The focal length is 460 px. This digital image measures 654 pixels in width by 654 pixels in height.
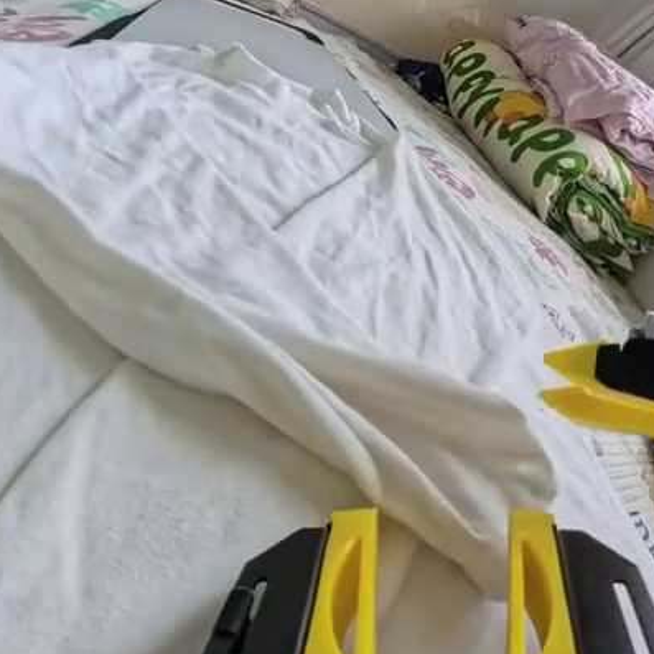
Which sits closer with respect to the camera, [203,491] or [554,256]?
[203,491]

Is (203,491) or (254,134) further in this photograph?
(254,134)

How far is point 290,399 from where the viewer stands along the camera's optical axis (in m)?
0.218

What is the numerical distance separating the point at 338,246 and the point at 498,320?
0.614 ft

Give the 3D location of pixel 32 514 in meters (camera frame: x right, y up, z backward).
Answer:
(-0.114, -0.057, -0.150)

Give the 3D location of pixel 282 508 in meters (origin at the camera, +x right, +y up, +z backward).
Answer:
(-0.022, -0.079, -0.199)

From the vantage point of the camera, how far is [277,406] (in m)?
0.220

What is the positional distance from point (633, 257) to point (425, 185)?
5.178 feet

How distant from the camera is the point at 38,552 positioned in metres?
0.141

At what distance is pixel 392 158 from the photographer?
63.8cm

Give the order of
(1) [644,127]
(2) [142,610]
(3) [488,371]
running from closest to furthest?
1. (2) [142,610]
2. (3) [488,371]
3. (1) [644,127]

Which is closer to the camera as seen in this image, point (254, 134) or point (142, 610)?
point (142, 610)

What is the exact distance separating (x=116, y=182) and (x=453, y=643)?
1.180 feet

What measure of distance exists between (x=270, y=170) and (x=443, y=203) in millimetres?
266

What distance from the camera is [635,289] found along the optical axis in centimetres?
171.0

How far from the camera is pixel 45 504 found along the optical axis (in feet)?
0.509

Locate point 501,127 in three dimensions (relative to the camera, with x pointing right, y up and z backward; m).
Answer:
(0.579, 0.772, -1.630)

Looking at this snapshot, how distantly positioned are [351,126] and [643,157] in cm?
134.8

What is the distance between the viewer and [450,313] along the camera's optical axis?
1.380 feet

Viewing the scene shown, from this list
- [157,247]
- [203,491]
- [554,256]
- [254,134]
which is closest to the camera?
[203,491]

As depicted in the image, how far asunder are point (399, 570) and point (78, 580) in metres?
0.144

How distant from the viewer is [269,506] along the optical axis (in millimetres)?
197

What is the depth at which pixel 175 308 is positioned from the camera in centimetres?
22.3
